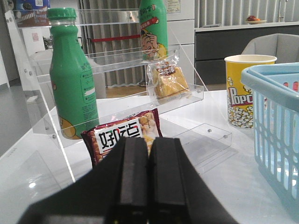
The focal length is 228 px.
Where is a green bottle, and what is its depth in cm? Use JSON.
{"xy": [72, 80], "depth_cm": 34.9}
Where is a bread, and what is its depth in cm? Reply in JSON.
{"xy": [169, 80], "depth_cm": 50.6}
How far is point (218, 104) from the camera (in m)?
0.788
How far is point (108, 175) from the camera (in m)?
0.080
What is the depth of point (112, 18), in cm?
54.1
